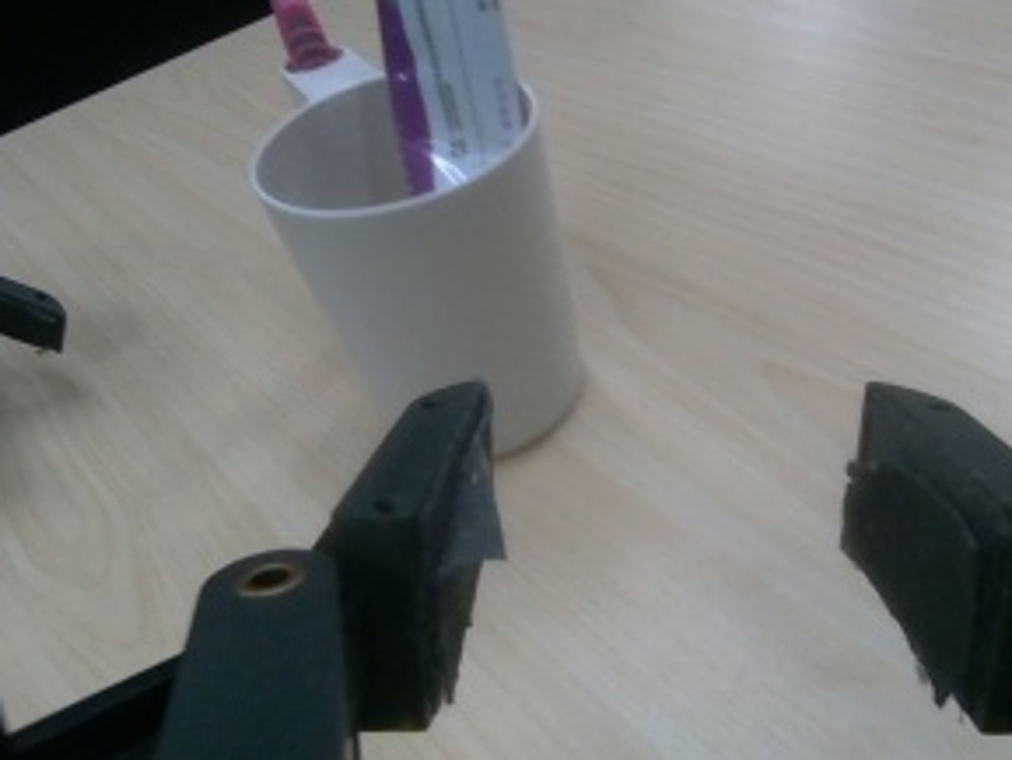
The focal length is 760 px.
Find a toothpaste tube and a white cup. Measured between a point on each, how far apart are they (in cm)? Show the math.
Toothpaste tube: at (442, 29), depth ≈ 19.5 cm
White cup: at (432, 271), depth ≈ 18.6 cm
Difference across the image ≈ 6.4 cm
Depth difference = 19.5 - 18.6 = 0.9 cm
Straight-line distance = sqrt(difference across the image^2 + depth difference^2) = sqrt(6.4^2 + 0.9^2) = 6.5 cm
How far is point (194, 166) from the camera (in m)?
0.42
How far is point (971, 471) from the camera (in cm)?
7.6
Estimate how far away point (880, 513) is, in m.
0.09
